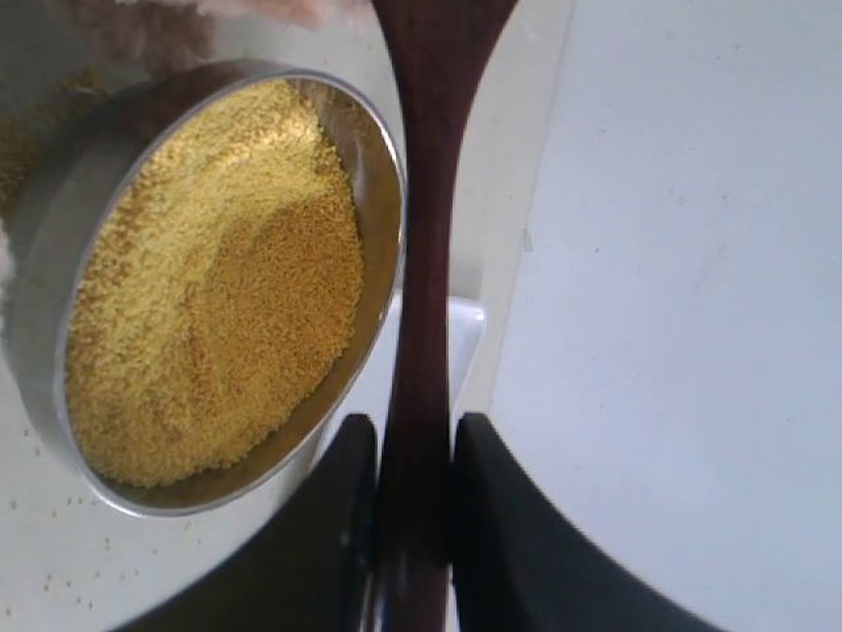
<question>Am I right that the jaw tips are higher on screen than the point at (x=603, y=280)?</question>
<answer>no</answer>
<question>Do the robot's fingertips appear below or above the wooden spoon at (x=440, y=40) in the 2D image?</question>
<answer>below</answer>
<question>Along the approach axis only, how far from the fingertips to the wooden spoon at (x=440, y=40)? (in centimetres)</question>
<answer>1.1 cm</answer>
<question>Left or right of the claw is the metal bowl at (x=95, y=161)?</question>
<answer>left</answer>
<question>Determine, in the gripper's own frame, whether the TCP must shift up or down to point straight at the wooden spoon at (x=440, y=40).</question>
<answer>up</answer>
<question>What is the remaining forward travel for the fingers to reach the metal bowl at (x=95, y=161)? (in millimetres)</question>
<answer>48 mm</answer>
